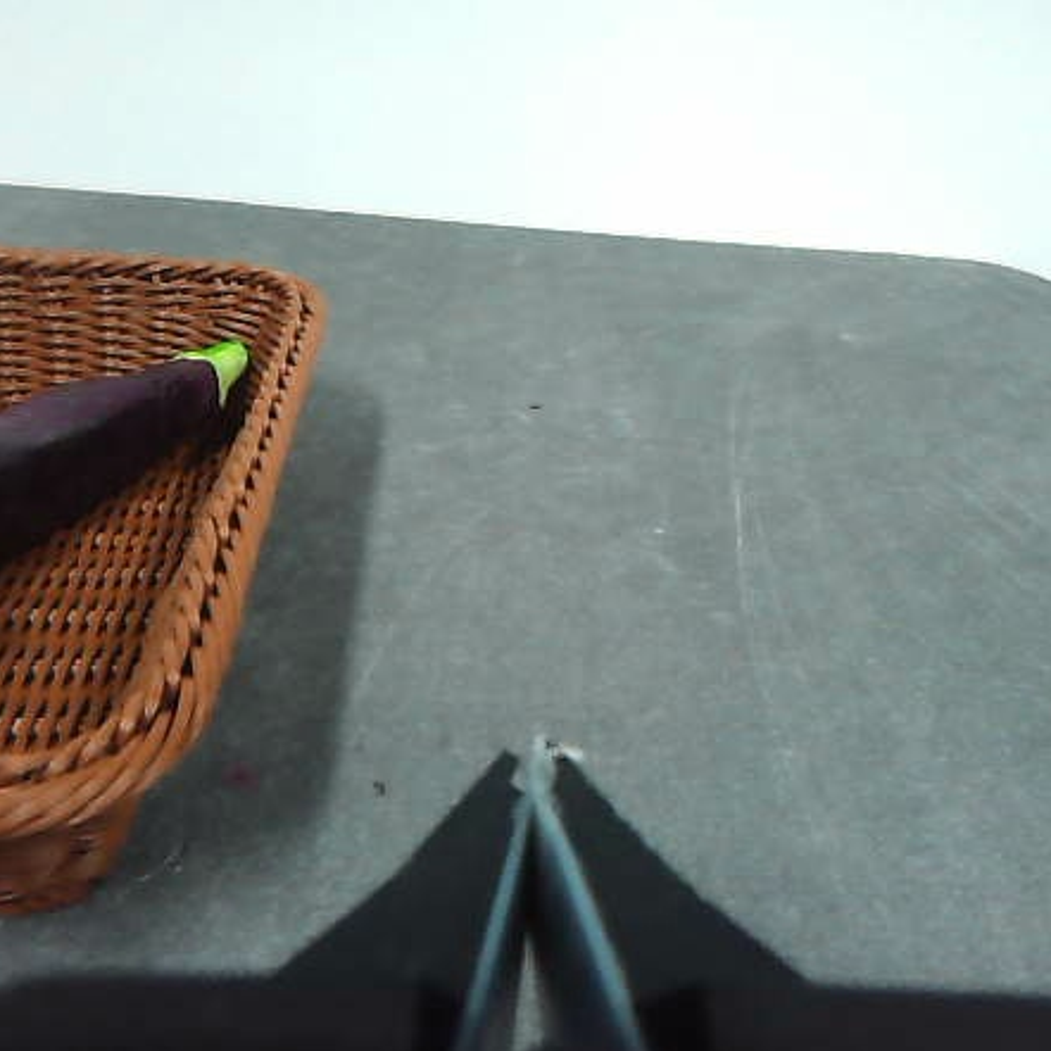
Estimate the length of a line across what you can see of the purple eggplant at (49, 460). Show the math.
Real size ≈ 4.0 cm
Opposite edges: (29, 401), (71, 524)
Size in the image = sqrt((71 - 29)^2 + (524 - 401)^2) = 130 px
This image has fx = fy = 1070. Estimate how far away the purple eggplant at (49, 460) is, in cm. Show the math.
Distance from the camera = focal length * real size / size in the image = 1070 * 4.0 / 130 = 32.9 cm
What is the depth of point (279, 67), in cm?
64.5
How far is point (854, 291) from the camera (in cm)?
68.0
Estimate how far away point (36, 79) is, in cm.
64.1
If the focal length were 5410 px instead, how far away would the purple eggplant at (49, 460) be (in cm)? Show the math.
Distance from the camera = focal length * real size / size in the image = 5410 * 4.0 / 130 = 166.5 cm
